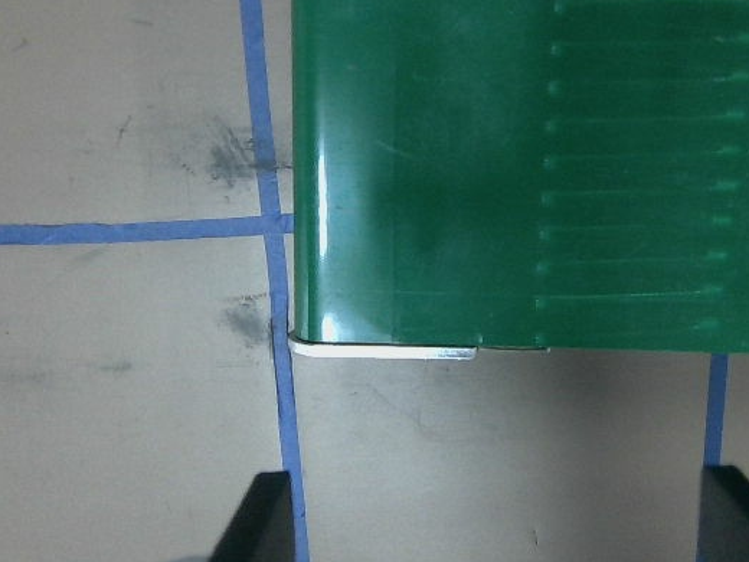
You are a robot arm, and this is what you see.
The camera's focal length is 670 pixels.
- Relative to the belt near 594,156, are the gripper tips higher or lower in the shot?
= lower
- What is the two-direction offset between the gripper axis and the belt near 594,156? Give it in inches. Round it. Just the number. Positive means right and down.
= +2, -3
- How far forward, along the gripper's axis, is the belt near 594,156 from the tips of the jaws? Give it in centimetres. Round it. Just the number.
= 12
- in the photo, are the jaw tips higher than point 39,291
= no
